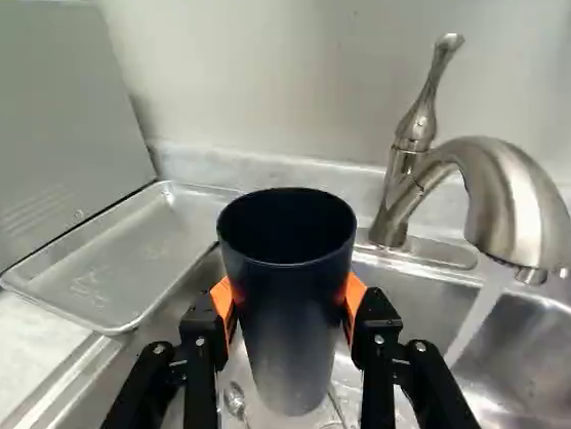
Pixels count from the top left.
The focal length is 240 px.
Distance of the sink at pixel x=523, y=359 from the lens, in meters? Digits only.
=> 0.318
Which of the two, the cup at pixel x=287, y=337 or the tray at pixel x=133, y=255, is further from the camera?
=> tray
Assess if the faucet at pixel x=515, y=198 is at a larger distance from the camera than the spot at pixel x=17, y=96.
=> no
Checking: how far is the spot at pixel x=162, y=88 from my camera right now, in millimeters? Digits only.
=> 503
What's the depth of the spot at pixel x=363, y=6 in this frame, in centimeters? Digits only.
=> 34.9
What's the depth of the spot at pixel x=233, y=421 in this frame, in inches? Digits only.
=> 14.1
